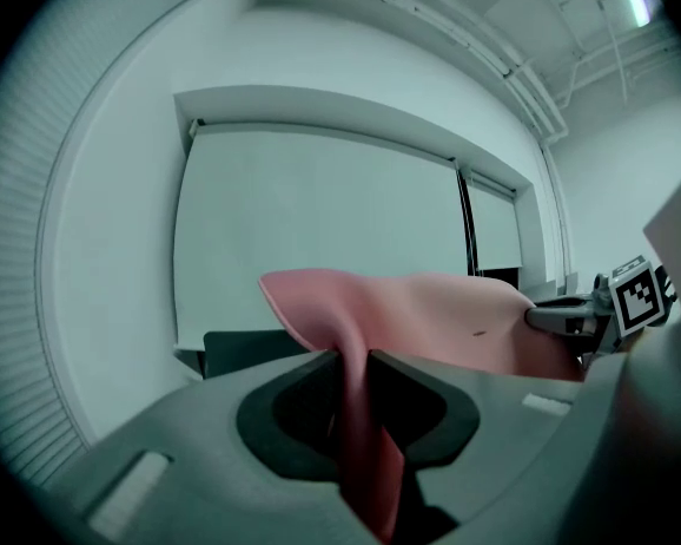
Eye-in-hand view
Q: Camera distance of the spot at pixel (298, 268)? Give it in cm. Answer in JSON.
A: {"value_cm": 59.7}
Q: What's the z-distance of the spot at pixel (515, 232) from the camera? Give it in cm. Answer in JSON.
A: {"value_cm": 102.3}
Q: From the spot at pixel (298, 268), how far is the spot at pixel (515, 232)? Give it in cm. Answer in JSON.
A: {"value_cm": 161.5}
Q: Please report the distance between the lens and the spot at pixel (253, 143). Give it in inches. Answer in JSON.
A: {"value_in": 21.6}
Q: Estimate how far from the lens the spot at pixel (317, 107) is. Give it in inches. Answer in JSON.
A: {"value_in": 20.9}
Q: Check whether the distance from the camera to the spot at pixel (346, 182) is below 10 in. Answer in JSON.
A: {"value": false}
